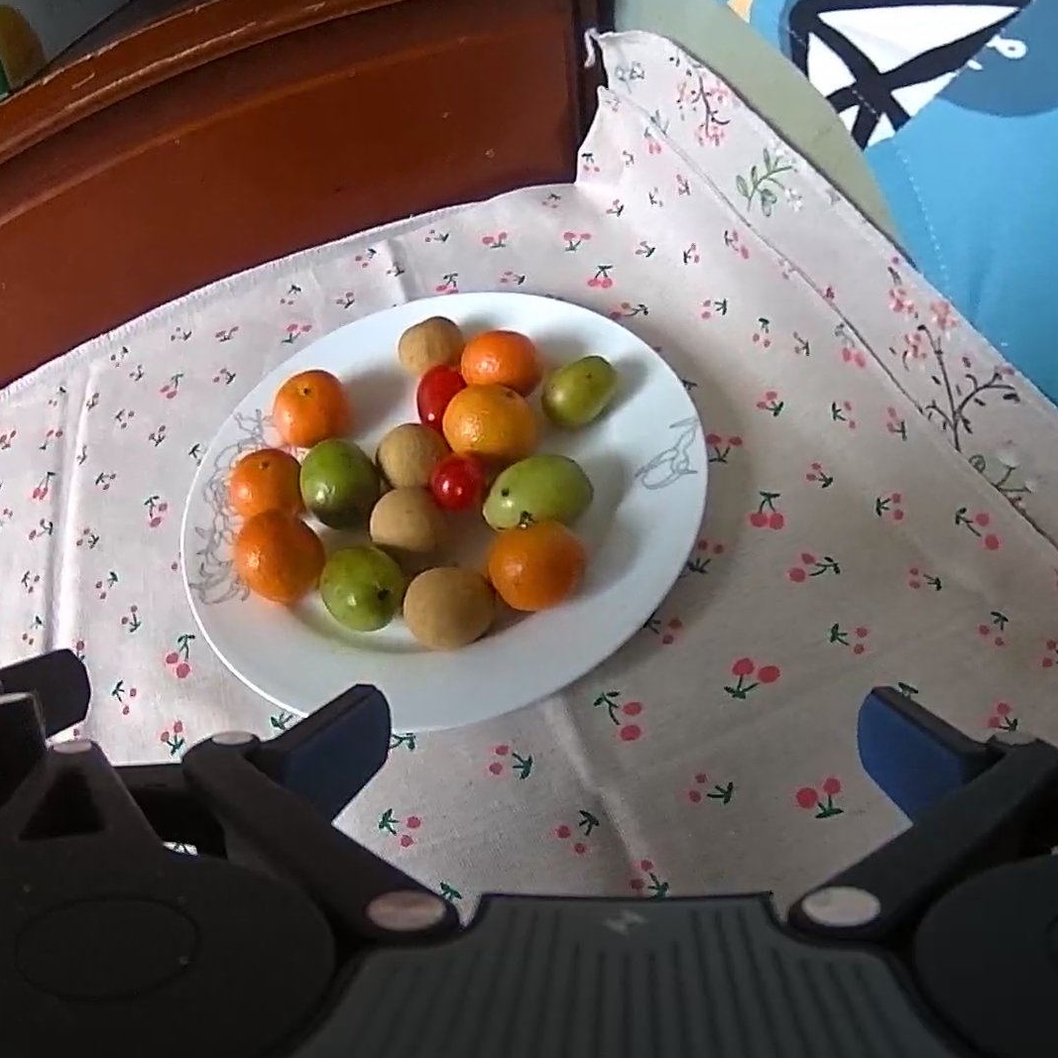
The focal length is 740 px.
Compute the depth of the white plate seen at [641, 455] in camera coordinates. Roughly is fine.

About 27 cm.

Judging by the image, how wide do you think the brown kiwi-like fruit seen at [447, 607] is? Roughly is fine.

About 3 cm.

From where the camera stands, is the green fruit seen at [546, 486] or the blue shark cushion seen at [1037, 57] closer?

The blue shark cushion.

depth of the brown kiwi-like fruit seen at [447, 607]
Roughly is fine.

About 22 cm.

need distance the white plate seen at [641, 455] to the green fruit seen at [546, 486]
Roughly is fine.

About 5 cm.

